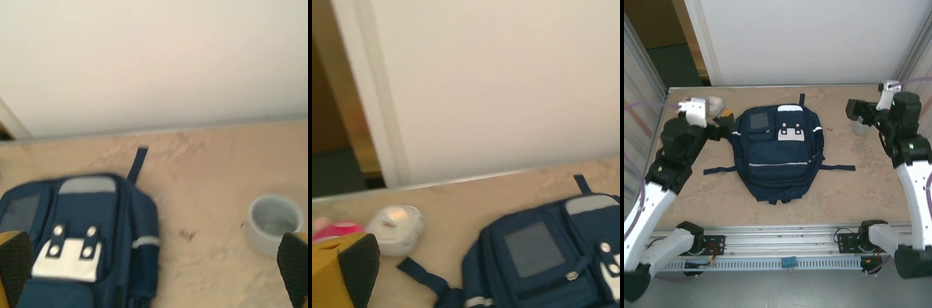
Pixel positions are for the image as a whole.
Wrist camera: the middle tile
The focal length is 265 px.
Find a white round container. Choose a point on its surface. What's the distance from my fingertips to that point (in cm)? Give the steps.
Where the fingertips would meet: pixel (507, 244), depth ≈ 9.3 cm
White round container: pixel (395, 228), depth ≈ 46.8 cm
Forward = object depth - fingertip depth = 46.8 - 9.3 = 37.5 cm
Right of the fingertips ≈ -19.2 cm
Down from the fingertips ≈ 11.2 cm
Straight-line distance = sqrt(forward^2 + right^2 + down^2) = sqrt(37.5^2 + (-19.2)^2 + 11.2^2) = 43.6 cm
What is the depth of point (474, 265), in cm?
41.8
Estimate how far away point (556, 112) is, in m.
0.673
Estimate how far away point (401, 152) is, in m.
0.627
